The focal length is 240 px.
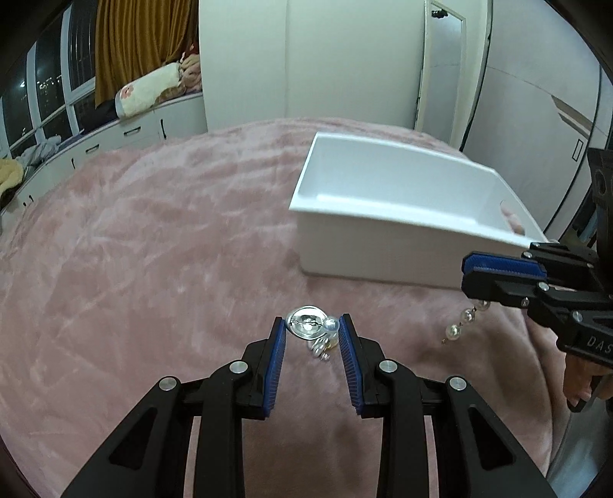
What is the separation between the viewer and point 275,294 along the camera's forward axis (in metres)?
0.234

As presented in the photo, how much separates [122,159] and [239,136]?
1.098 feet

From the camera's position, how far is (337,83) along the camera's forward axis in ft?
3.177

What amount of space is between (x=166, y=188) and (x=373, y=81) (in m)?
1.248

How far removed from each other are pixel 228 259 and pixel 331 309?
12.7 centimetres

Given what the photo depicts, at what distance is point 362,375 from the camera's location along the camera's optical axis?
0.245 ft

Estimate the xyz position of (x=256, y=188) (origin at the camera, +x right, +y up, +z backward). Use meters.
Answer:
(-0.081, 0.118, -0.349)

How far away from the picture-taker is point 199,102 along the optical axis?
101.7 cm

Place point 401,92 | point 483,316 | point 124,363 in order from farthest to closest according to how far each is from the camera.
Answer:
point 401,92
point 483,316
point 124,363

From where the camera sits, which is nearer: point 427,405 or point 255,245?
point 427,405

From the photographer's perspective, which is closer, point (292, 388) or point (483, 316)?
point (292, 388)

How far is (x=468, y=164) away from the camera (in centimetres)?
26.2

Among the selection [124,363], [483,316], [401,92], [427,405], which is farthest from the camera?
[401,92]

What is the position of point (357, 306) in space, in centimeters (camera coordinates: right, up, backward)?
(4.9, -4.3, -22.9)

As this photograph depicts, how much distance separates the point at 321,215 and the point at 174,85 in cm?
142.0

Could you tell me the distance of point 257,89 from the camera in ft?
2.782

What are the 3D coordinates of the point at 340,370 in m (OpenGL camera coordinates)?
(0.028, -0.093, -0.189)

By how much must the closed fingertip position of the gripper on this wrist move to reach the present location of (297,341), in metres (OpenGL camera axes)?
(-0.009, -0.036, -0.075)

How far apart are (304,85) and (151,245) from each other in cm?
112.9

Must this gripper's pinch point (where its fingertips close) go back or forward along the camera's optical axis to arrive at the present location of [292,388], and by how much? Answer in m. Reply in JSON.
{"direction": "forward", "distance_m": 0.046}

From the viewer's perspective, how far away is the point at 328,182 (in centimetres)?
33.1

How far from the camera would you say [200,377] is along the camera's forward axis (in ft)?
0.561

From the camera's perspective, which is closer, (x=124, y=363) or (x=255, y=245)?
(x=124, y=363)

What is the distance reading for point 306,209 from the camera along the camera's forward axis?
173 millimetres

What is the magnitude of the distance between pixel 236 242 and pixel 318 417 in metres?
0.209

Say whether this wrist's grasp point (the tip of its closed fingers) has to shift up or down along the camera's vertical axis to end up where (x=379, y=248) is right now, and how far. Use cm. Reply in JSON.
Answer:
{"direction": "up", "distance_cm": 4.9}

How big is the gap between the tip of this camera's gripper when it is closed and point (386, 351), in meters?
0.109
